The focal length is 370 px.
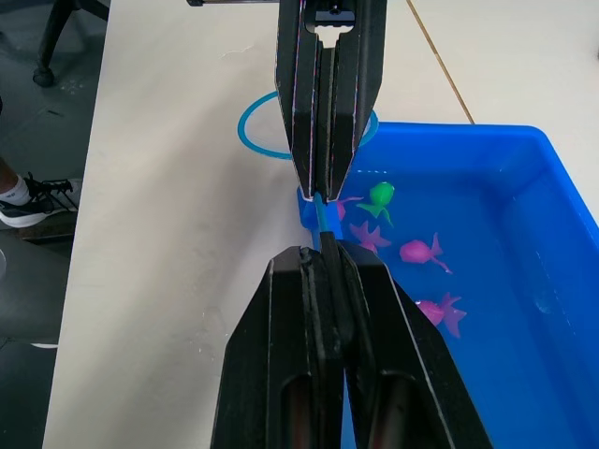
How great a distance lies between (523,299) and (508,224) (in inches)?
2.61

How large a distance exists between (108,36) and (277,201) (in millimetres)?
281

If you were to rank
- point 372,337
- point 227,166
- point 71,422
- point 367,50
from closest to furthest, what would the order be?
point 372,337 → point 367,50 → point 71,422 → point 227,166

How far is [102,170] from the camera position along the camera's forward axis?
0.315 meters

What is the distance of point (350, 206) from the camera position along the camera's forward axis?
302 mm

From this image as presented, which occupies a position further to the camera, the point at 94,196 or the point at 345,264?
the point at 94,196

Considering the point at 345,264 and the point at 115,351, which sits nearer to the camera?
the point at 345,264

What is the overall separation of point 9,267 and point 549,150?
484mm

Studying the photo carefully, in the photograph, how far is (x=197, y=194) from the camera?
0.313 m

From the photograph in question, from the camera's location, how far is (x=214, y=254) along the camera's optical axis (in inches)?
11.36

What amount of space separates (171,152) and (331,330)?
0.307 m

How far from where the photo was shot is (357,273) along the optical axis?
72 millimetres

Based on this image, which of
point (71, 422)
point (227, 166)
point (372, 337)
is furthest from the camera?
point (227, 166)

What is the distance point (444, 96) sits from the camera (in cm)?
40.7

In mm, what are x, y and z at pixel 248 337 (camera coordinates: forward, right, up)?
(63, -9, -20)

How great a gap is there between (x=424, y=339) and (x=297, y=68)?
86 mm

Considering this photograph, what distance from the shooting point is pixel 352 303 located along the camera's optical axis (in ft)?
0.227

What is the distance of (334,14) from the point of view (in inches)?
4.62

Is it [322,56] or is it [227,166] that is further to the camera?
[227,166]

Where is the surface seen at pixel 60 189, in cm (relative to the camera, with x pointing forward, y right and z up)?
(94.5, -62.5, 8.4)

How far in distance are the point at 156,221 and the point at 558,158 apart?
31.6cm

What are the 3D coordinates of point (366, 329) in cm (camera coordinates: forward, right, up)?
(6.2, 1.1, -1.8)

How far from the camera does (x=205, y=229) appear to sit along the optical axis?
11.73 inches
